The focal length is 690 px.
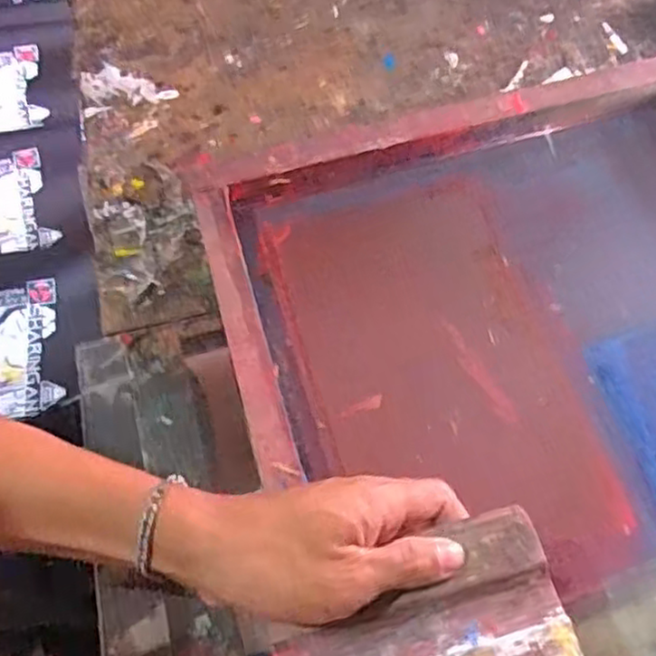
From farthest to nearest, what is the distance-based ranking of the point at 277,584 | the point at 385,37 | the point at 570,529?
the point at 385,37
the point at 570,529
the point at 277,584

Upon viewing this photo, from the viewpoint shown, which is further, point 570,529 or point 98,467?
point 570,529

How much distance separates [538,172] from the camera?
54.1 centimetres

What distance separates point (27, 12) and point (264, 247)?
53.04 inches

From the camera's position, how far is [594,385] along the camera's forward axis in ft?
1.552

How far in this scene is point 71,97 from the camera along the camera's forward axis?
4.498 ft

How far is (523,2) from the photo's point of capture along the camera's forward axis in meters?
0.625

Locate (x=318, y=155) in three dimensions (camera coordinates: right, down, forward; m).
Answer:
(-0.007, -0.130, 0.504)

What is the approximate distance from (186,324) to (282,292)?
0.232ft

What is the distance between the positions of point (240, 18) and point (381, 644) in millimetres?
530

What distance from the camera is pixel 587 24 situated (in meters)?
0.631

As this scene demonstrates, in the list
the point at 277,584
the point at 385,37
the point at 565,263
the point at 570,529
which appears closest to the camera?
the point at 277,584

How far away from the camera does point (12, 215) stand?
1282mm

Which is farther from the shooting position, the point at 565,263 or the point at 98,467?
the point at 565,263

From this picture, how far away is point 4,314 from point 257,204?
81.2 cm

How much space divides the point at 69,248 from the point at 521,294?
98.6cm

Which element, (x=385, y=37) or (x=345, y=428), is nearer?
(x=345, y=428)

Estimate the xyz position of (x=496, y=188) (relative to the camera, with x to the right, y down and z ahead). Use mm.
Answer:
(132, -110, 530)

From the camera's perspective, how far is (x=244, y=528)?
31.6 cm

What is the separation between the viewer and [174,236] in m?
0.521

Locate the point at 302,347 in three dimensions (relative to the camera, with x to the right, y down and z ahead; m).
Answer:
(-0.017, 0.011, 0.486)

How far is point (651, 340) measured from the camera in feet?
1.597

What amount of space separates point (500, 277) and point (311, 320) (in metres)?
0.141
